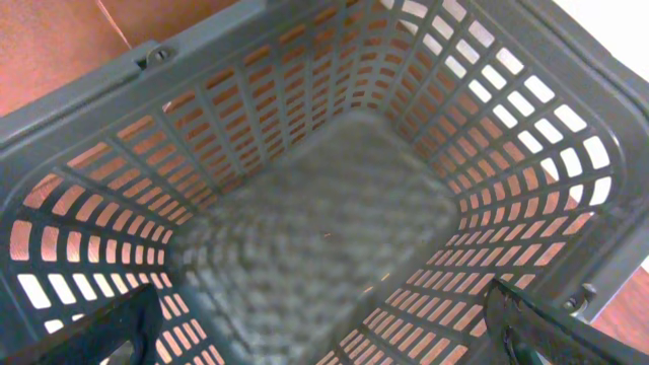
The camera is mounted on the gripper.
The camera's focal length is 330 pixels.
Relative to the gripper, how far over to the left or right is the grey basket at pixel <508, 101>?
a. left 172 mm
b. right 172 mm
b.
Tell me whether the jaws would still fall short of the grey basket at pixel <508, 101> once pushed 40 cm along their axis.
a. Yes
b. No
b.
